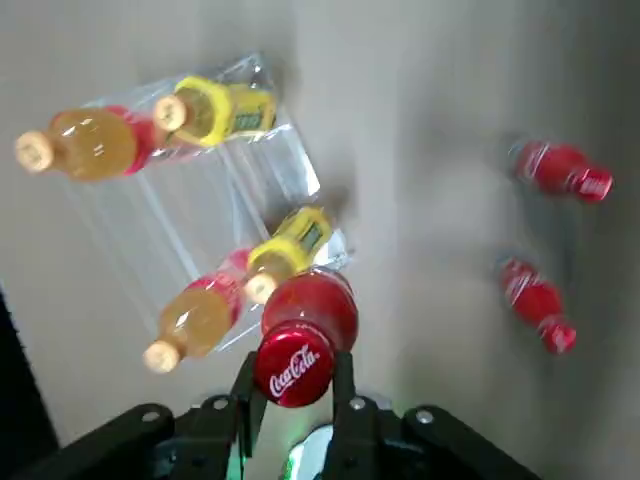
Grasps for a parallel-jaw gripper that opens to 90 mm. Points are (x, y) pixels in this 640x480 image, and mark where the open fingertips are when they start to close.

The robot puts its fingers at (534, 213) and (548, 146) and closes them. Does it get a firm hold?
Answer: No

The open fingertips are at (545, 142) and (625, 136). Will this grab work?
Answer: No

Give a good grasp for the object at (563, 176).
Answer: [[569, 213], [580, 145]]

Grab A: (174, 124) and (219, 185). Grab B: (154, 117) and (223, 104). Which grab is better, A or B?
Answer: B

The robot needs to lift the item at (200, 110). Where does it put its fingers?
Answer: [[161, 140], [199, 68]]

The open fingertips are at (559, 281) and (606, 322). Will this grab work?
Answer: No

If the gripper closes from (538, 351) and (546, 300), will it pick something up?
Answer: Yes

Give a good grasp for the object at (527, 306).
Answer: [[528, 338], [578, 314]]

